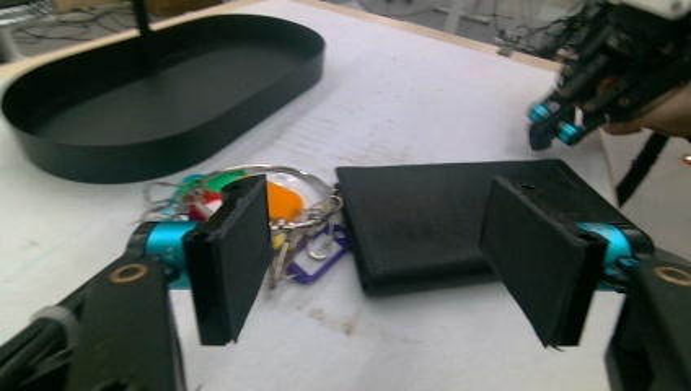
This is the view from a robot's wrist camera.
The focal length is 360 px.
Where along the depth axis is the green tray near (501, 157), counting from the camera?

I don't see the green tray anywhere in the frame.

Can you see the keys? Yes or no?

yes

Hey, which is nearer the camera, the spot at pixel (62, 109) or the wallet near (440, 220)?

the wallet near (440, 220)

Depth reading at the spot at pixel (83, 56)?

29 cm

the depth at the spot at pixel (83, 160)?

21 cm

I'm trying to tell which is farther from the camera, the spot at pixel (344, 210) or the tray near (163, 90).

the tray near (163, 90)

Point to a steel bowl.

I can't answer that: there isn't a steel bowl in the photo.

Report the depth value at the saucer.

No saucer in view, so I can't say.

